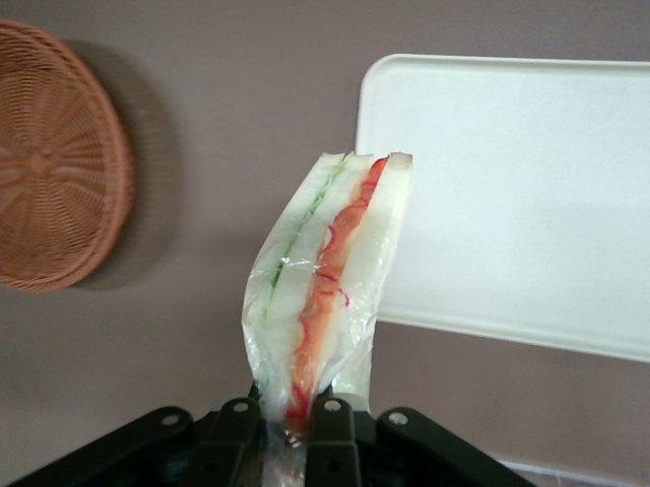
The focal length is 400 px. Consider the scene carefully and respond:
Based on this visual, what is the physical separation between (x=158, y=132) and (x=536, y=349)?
47.4cm

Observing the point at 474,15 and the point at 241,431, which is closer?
the point at 241,431

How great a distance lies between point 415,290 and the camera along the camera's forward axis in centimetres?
41.8

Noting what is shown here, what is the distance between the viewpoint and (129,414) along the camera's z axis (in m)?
0.538

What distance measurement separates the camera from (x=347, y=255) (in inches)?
5.75

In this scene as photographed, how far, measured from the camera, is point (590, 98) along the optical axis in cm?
35.1

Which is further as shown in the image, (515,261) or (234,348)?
(234,348)

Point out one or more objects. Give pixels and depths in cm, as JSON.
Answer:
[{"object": "cream tray", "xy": [528, 183], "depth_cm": 37.5}, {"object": "sandwich", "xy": [325, 275], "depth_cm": 14.0}, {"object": "round brown wicker basket", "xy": [56, 172], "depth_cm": 46.9}]

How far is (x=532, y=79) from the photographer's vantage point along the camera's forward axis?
1.173ft

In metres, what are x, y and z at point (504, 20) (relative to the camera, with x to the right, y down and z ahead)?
(0.160, -0.207, 0.355)

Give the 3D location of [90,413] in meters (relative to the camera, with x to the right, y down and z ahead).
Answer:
(-0.334, 0.233, 0.552)

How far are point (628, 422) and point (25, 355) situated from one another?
2.466 ft

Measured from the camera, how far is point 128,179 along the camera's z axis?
1.374 ft

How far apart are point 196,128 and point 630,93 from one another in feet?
1.384

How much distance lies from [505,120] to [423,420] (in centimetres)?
34.0

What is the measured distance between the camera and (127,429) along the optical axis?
0.342ft

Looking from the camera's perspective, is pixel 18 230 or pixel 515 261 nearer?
pixel 515 261

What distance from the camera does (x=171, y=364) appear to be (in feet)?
1.663
